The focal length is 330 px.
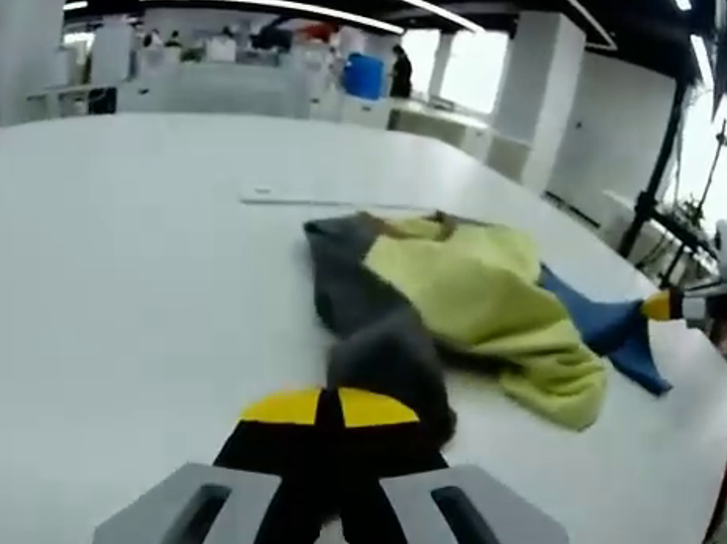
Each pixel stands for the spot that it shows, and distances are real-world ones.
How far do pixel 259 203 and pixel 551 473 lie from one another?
1.284 feet

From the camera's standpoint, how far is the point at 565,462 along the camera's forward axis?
16.6 cm

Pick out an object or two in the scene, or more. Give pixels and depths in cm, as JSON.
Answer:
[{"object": "garment", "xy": [470, 303], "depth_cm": 21.7}, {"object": "white table", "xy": [49, 272], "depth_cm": 18.4}]

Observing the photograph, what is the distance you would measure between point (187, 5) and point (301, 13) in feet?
7.261

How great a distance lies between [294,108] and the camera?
36.29 inches

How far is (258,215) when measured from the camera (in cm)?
34.6

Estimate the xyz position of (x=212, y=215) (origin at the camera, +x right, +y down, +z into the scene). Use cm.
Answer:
(-16.0, -5.9, 32.5)

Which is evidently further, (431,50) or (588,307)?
(431,50)

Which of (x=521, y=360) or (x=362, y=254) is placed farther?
(x=362, y=254)

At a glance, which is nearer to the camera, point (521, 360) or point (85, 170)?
point (521, 360)

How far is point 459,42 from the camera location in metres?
4.680

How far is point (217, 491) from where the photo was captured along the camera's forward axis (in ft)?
0.184

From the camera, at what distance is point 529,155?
3.566 m

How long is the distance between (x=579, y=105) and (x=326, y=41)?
15.043 ft

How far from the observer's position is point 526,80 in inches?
133.57

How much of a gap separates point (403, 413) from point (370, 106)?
2.461 m

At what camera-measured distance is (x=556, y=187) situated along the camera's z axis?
13.919 feet

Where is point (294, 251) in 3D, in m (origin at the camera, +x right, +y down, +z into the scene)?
(-0.065, -0.019, 0.306)
